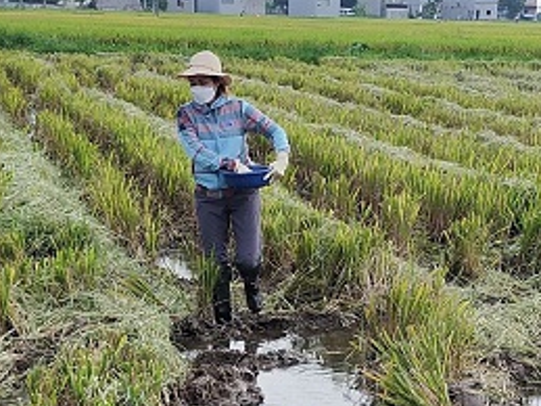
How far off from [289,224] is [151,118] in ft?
17.5

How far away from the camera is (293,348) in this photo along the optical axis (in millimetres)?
5357

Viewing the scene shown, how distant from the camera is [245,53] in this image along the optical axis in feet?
75.7

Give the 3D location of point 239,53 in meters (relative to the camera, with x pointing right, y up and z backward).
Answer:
(-0.61, 2.94, -22.93)

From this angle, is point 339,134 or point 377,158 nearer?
point 377,158

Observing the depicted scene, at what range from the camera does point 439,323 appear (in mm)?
4617

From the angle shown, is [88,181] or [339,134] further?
[339,134]

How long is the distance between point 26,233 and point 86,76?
11088mm

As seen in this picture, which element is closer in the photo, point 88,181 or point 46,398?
point 46,398

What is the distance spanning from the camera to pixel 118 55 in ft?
71.3

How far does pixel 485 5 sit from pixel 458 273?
1527 centimetres

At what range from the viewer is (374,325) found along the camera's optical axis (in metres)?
5.26

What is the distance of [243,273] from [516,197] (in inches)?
86.9

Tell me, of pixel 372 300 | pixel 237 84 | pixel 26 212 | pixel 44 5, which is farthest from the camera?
pixel 44 5

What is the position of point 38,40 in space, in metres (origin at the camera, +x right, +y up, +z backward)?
(-4.61, 3.21, -23.29)

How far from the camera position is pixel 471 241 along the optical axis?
20.7 ft

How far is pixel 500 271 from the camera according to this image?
20.7 ft

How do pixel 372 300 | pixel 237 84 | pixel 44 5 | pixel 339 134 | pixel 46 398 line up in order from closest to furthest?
pixel 46 398 < pixel 372 300 < pixel 339 134 < pixel 237 84 < pixel 44 5

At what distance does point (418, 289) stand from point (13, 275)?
1.78m

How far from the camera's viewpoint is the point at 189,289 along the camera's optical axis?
596 centimetres

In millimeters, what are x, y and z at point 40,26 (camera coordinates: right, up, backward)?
(-4587, 3510, -23396)

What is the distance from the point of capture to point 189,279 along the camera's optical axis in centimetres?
634

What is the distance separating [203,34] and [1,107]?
38.2ft
